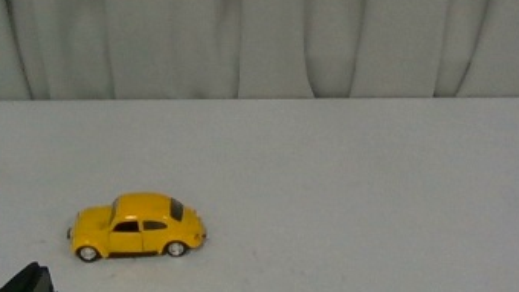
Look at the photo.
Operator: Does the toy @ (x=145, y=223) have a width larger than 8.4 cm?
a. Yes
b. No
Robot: b.
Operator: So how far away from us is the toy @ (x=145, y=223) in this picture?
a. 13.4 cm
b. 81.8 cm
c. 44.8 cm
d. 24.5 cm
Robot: c.
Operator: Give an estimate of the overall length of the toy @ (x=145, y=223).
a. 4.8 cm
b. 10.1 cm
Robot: b.
